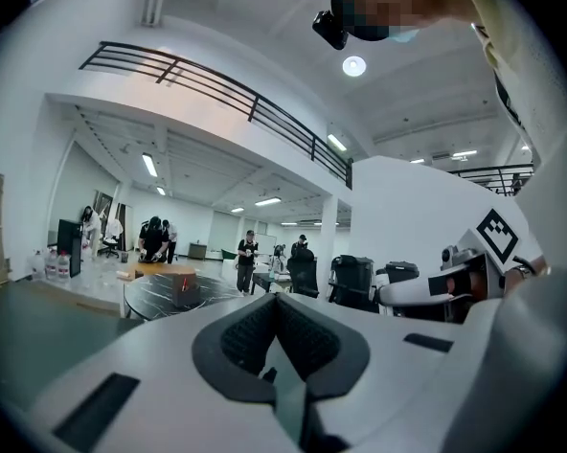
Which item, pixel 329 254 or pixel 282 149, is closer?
pixel 282 149

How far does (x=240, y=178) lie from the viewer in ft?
11.437

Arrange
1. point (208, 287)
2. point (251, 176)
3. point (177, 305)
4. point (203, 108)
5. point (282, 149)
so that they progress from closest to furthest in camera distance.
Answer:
point (177, 305) → point (208, 287) → point (203, 108) → point (282, 149) → point (251, 176)

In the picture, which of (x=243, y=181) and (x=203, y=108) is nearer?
(x=203, y=108)

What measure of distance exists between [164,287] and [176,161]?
3270 mm

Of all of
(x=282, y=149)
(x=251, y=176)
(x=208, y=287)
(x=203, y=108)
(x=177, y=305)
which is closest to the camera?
(x=177, y=305)

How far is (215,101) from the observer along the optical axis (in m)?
1.740

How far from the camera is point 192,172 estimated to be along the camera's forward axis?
132.29 inches

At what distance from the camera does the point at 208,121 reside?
152.2cm

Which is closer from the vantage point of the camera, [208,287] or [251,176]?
[208,287]

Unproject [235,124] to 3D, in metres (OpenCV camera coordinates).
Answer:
(-0.685, -1.470, 1.759)

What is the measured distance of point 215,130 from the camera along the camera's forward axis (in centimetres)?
160.6

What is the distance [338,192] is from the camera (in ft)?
11.169

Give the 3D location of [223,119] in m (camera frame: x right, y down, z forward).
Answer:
(-0.824, -1.508, 1.645)

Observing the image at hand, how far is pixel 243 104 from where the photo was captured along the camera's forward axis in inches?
79.43

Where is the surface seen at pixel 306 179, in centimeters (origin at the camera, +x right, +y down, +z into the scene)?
(45.9, -91.1, 271.3)

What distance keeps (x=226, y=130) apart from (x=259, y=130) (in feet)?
1.769

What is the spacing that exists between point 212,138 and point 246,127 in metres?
0.542

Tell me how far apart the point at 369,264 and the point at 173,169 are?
17.482ft

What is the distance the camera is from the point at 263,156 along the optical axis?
6.920 ft

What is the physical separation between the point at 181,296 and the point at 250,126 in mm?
2294

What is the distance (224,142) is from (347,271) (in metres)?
2.656

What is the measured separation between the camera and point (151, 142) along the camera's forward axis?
196.8 centimetres
